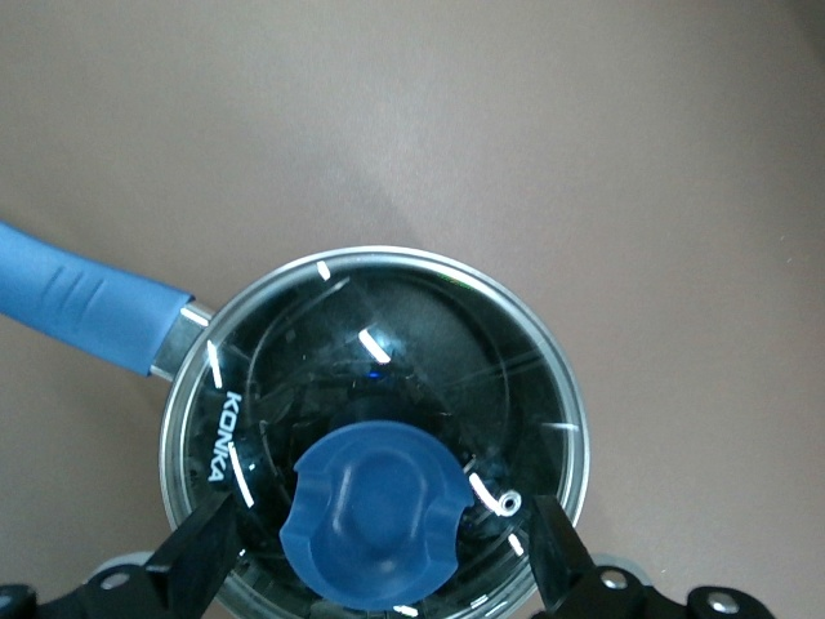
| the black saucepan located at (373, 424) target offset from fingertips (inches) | left 0.2, up 1.0, forward 0.2 |
